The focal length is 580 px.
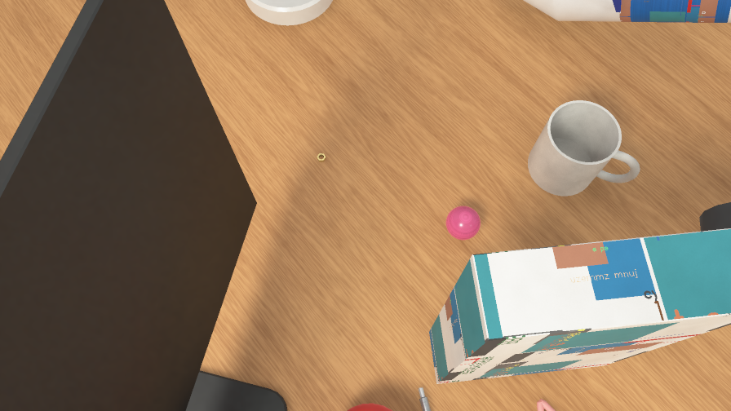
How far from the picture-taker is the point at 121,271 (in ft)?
1.170

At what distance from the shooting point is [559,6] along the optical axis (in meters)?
0.735

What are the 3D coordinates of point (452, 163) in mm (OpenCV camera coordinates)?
(109, -53, 731)

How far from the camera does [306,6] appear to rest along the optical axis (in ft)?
2.569

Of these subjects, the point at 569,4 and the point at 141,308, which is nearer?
the point at 141,308

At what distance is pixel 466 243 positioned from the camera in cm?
69.1

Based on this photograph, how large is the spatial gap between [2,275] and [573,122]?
2.036 feet

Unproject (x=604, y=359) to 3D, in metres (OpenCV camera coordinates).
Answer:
(0.232, 0.149, 0.565)

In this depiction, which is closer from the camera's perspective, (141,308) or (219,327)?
(141,308)

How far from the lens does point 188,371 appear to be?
1.703 feet

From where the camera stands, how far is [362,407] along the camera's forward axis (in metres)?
0.570

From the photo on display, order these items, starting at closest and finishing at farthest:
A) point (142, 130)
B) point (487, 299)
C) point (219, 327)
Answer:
point (142, 130) → point (487, 299) → point (219, 327)

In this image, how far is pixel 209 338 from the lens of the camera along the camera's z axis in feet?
1.832

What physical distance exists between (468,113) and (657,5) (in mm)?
248

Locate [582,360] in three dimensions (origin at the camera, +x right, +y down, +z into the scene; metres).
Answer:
(0.206, 0.148, 0.556)

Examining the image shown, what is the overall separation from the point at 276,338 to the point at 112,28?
43.1 cm

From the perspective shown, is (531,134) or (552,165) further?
(531,134)

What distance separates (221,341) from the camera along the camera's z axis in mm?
649

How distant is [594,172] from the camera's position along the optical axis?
0.657 metres

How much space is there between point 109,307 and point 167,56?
0.155 meters

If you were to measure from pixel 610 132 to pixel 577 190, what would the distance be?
0.078 meters

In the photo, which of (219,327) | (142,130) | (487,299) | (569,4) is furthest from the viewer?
(569,4)

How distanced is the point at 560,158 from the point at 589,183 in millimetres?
85
